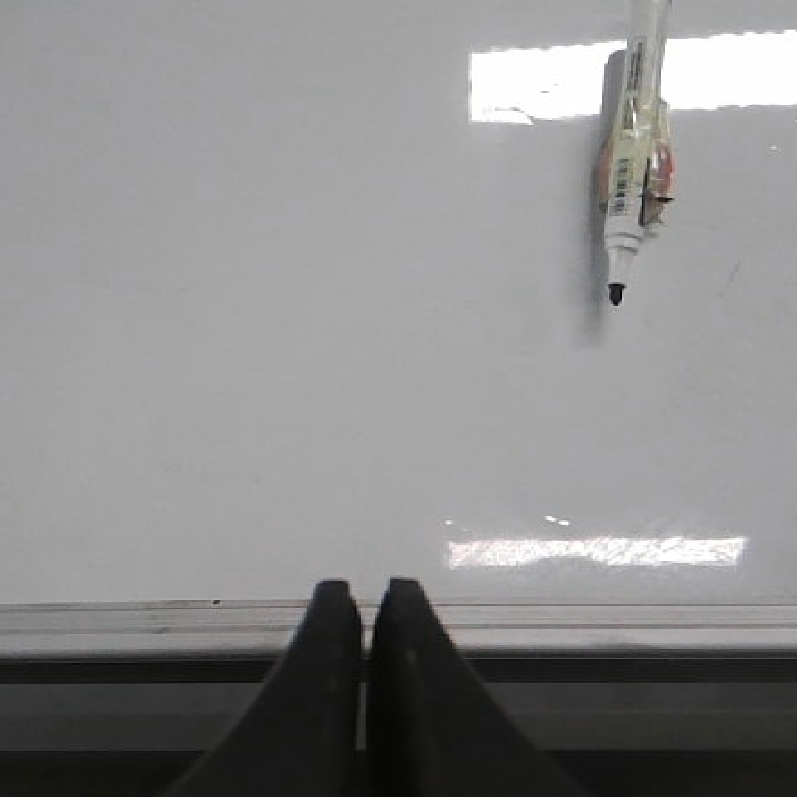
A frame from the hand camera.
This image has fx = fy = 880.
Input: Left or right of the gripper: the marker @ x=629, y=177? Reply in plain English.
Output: Aligning the TCP with the marker @ x=629, y=177 requires a shift to the right.
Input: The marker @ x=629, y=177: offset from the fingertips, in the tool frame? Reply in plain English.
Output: The fingertips will meet the marker @ x=629, y=177 after a gripper-frame move of 0.105 m right, 0.030 m up and 0.248 m forward.
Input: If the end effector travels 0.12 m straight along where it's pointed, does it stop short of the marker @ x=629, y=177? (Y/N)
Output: Y
